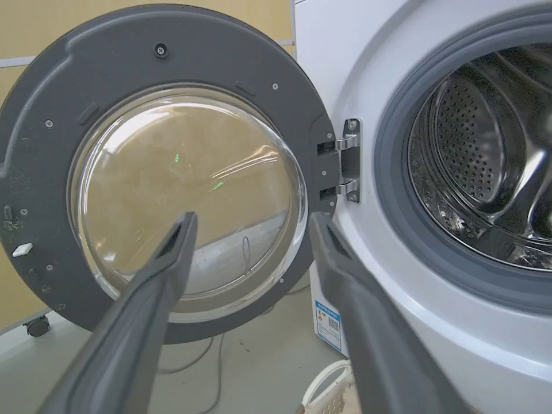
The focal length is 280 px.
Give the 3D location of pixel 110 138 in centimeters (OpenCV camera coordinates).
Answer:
(-18.7, -7.7, 29.8)

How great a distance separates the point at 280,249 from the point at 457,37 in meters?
0.33

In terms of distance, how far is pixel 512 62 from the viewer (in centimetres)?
57.0

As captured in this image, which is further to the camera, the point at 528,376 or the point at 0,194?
the point at 528,376

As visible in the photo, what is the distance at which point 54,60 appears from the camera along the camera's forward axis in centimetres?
26.2

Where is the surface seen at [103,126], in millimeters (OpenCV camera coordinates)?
(-194, -91, 296)

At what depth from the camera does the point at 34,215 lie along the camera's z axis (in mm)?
291

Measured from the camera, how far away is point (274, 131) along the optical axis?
1.261 ft

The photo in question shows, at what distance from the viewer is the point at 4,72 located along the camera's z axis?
22.97 inches

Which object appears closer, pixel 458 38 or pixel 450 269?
pixel 458 38

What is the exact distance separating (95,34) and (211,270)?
0.30 m

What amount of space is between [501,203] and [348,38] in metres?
0.54

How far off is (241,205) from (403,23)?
1.003 feet

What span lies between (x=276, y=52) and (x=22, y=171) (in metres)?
0.32

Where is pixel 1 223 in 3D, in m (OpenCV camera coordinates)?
(-0.310, 0.019, 0.281)

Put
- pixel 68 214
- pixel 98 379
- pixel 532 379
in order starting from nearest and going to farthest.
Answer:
pixel 98 379, pixel 68 214, pixel 532 379

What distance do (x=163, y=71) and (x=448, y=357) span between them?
561 millimetres

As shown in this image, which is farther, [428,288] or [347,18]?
[428,288]

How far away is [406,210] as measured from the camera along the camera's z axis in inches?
17.95

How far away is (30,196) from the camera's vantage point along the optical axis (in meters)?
0.28

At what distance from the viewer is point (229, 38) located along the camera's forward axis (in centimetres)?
32.2

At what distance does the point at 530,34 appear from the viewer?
0.28m

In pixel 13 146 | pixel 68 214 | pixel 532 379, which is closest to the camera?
pixel 13 146
